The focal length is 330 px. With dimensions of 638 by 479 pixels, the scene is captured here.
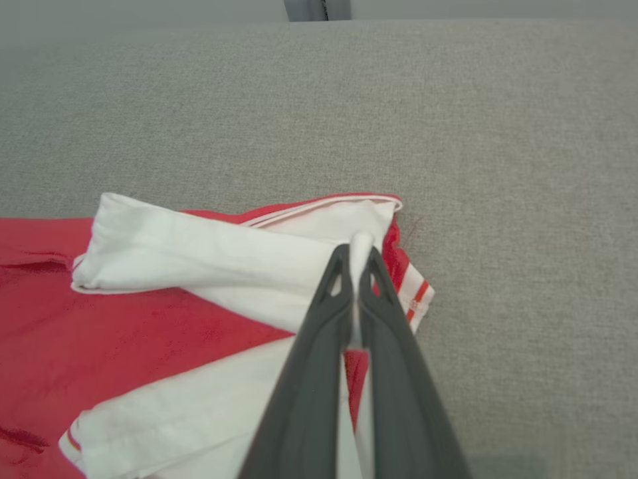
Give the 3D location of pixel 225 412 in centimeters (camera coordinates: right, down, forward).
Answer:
(-4.2, 7.8, 15.3)

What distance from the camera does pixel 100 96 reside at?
29.0 cm

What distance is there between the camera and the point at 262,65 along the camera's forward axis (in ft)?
0.887

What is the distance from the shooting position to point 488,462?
0.450 ft

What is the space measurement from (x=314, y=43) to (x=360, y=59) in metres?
0.048

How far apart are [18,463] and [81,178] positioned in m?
0.175

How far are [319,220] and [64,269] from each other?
0.529 feet

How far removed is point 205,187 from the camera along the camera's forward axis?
0.728 ft

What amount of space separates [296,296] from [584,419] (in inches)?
5.71

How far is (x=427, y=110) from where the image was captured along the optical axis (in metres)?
0.216

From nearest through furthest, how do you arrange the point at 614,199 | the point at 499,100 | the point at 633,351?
the point at 633,351
the point at 614,199
the point at 499,100

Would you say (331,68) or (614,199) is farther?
(331,68)

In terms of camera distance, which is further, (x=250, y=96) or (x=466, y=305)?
(x=250, y=96)

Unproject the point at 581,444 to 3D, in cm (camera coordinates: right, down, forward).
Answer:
(11.9, 9.4, 13.1)

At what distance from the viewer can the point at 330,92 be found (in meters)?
0.241

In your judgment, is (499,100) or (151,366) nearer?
(151,366)

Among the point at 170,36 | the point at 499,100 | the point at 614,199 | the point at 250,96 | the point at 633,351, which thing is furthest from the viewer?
the point at 170,36

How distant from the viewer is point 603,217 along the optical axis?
0.165 metres

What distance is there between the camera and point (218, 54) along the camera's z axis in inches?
11.45

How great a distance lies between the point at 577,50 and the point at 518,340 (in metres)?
0.230

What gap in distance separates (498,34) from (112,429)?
35.4cm

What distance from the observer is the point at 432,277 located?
0.559 feet

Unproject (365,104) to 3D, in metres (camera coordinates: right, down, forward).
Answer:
(0.033, -0.096, 0.228)
